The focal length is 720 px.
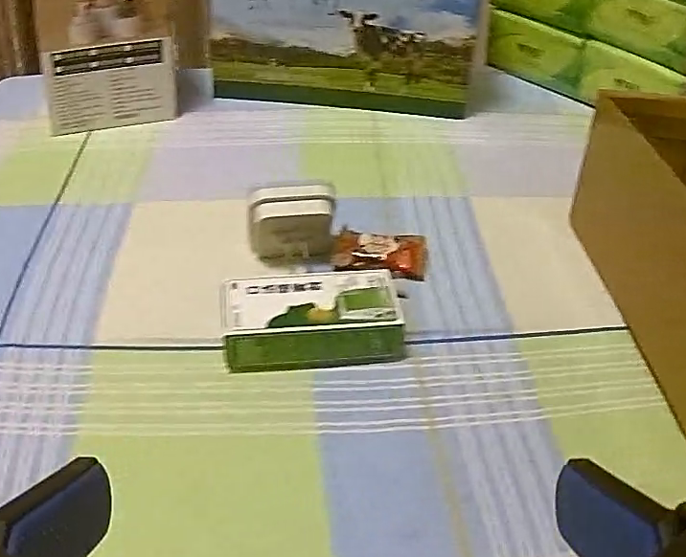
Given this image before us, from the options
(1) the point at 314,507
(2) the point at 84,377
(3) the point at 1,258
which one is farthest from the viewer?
(3) the point at 1,258

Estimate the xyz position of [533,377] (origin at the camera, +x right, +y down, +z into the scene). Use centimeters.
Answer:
(12.6, 6.5, 46.2)

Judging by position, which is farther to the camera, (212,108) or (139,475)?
(212,108)

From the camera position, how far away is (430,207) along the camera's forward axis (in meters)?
0.610

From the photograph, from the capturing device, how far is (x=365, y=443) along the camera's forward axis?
413mm

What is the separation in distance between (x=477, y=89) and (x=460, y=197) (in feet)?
0.797

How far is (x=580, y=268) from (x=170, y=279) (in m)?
0.320

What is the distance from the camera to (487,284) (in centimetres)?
53.4

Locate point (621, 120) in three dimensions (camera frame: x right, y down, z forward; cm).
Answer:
(20.5, -11.7, 49.3)

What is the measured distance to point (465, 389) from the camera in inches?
17.75

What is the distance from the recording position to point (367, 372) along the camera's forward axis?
0.458 metres

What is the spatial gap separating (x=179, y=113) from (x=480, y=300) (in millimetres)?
380

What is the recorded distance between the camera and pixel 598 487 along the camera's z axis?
120mm

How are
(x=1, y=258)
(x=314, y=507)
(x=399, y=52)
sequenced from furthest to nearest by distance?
(x=399, y=52), (x=1, y=258), (x=314, y=507)

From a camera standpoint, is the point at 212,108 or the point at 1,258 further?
the point at 212,108

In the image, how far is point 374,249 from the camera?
20.92 inches

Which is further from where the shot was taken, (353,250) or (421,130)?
(421,130)

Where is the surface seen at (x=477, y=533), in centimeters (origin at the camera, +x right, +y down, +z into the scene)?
(7.3, 13.7, 36.6)

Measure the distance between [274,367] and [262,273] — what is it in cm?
9.9

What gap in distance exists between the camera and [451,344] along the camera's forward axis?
0.482 meters

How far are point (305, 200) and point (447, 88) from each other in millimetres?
287

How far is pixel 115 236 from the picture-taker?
0.551m

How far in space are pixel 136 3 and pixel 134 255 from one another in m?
0.252
